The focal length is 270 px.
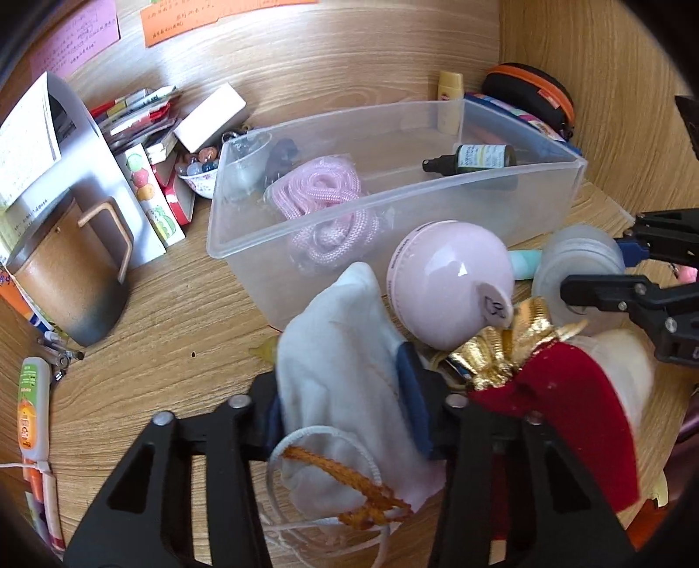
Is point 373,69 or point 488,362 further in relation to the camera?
point 373,69

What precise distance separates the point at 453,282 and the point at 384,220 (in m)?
0.04

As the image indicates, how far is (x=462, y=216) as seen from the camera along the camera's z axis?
0.430ft

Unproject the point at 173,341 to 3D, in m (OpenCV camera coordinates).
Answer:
(-0.122, 0.041, 0.154)

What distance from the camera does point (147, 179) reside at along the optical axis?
172 millimetres

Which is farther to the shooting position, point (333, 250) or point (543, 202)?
point (543, 202)

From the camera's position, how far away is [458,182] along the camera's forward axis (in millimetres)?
111

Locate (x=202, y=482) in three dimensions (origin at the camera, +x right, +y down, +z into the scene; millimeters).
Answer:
(-77, 104, 95)

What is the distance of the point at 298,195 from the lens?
20.1 centimetres

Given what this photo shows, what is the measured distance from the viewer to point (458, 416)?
67mm

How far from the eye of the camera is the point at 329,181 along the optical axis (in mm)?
212

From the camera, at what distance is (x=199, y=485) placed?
0.306ft

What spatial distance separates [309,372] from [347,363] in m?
0.01

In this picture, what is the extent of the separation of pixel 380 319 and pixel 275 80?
1.012 feet

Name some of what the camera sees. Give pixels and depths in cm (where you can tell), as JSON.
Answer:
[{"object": "brown mug", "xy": [70, 280]}, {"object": "small bowl", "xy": [202, 178], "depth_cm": 20.8}, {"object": "white drawstring pouch", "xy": [341, 363], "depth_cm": 8.6}, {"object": "tube", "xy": [33, 406]}]

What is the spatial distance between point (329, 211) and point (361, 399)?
0.228 feet

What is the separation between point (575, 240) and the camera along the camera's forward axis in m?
0.10

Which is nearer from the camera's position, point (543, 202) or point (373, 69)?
point (543, 202)
